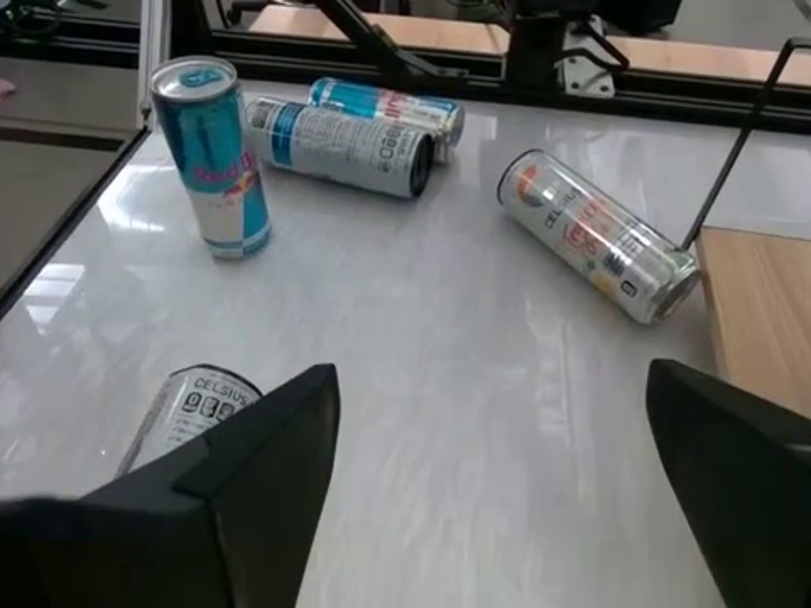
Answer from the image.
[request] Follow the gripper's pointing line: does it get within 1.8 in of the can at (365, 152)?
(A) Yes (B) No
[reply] (B) No
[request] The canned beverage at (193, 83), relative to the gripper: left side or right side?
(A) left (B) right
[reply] (A) left
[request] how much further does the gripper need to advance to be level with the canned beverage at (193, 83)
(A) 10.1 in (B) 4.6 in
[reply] (A) 10.1 in
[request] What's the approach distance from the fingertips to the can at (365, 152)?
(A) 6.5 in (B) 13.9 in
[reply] (B) 13.9 in
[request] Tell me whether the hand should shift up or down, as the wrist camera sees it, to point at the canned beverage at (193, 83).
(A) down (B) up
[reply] (B) up
